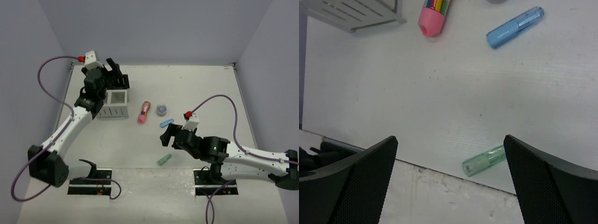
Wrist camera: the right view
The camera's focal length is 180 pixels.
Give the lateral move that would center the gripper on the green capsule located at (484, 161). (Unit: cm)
Right by 5 centimetres.
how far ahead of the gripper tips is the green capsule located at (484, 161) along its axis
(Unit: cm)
5 centimetres.
